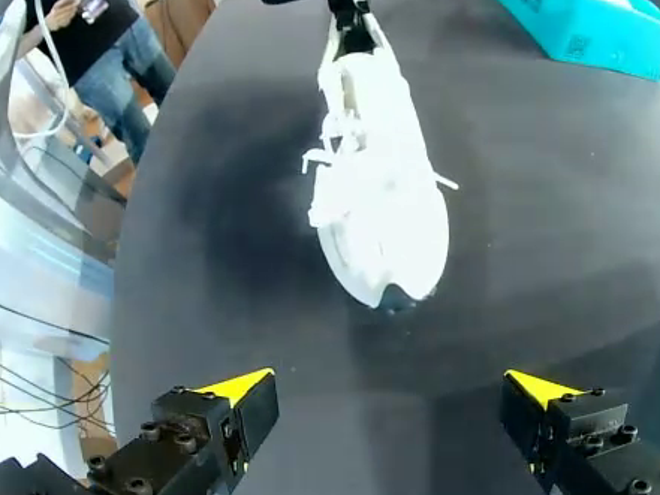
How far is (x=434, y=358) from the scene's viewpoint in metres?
0.23

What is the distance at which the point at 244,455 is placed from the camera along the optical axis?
0.08m

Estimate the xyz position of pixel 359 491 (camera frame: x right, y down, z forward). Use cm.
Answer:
(1.4, 19.7, 19.8)

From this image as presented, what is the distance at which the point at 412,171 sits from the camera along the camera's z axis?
0.21 m

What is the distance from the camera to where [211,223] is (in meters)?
0.33

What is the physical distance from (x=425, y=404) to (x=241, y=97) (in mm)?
435

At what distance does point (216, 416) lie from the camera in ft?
0.22

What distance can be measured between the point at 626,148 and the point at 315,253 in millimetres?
415

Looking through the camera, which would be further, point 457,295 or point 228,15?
point 228,15

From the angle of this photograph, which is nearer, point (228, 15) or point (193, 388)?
point (193, 388)

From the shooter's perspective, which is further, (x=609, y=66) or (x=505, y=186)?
(x=609, y=66)

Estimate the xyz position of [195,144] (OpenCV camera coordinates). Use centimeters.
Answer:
(-18.7, -13.8, 38.5)

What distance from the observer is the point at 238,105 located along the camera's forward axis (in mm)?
397

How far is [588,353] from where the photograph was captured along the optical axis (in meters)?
0.19

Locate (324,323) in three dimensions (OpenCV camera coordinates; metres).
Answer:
(-0.006, 0.064, 0.259)

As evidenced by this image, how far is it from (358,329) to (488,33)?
0.50 metres

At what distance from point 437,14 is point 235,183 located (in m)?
0.45

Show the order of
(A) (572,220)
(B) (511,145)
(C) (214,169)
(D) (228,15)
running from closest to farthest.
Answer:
(A) (572,220) → (B) (511,145) → (C) (214,169) → (D) (228,15)

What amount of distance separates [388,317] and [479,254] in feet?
0.32

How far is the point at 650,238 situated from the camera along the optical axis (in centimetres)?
21.1

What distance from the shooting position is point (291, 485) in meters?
0.21

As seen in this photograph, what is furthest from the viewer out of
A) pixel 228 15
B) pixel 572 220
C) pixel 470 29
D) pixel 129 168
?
pixel 129 168

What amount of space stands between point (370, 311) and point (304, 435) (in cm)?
12.0
